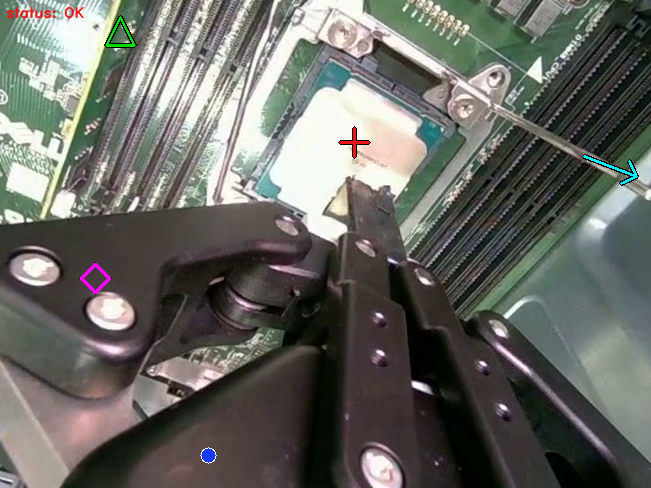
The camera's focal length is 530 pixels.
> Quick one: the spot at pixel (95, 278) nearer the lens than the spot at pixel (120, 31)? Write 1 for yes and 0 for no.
1
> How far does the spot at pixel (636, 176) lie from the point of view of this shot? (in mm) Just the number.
188
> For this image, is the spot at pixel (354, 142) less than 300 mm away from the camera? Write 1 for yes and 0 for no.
1
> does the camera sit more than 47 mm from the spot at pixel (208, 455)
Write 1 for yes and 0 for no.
1
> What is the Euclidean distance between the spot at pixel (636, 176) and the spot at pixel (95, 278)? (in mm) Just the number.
186
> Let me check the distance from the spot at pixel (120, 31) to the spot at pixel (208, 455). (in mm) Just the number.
121
